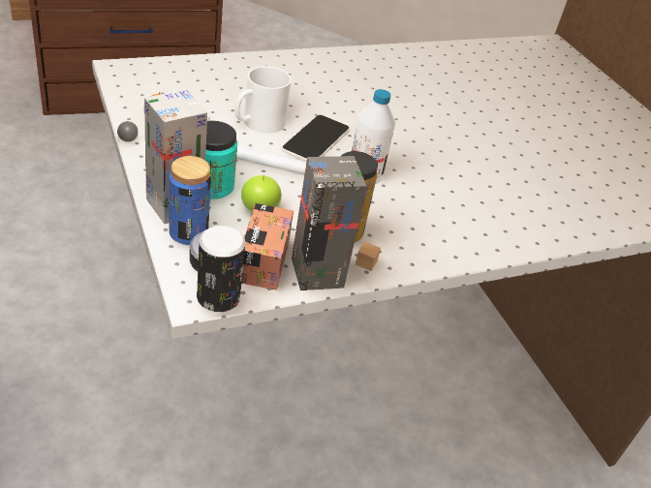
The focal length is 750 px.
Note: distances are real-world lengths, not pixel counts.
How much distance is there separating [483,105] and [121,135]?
0.81 meters

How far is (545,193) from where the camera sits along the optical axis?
1490 millimetres

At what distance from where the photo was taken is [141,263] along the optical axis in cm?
244.6

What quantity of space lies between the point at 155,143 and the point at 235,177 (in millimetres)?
228

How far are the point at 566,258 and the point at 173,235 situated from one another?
0.69m

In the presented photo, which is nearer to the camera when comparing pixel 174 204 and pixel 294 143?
pixel 174 204

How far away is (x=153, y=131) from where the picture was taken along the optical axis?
1178 mm

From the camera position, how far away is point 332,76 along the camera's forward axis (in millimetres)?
1718

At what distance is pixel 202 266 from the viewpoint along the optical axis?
3.538 ft

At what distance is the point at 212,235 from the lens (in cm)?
107.6

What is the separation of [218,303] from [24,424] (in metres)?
1.11

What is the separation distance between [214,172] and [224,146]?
0.173 ft

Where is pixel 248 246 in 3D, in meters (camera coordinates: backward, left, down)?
(-1.147, 0.117, 0.004)

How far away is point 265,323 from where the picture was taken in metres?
2.33

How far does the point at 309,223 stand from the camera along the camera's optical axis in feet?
3.65

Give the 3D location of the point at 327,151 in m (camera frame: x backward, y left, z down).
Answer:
(-1.487, -0.005, -0.182)

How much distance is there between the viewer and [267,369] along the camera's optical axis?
7.214ft

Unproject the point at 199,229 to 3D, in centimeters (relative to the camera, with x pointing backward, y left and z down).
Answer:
(-121.2, 20.4, -2.3)

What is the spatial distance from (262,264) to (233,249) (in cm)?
9.9
